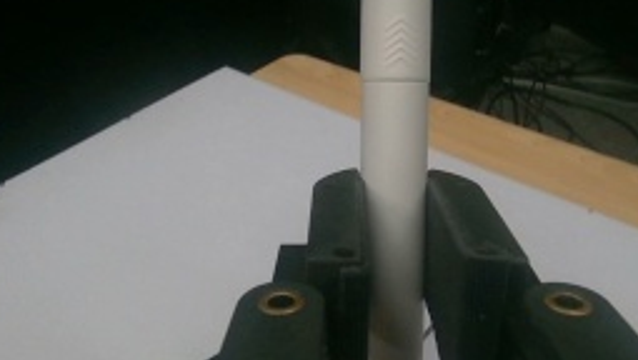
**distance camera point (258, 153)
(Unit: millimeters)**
467

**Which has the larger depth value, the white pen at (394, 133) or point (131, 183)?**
point (131, 183)

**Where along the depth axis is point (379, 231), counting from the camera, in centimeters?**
9.0

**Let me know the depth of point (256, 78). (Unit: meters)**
0.613

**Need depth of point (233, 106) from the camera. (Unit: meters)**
0.532

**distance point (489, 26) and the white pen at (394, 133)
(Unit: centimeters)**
172.8

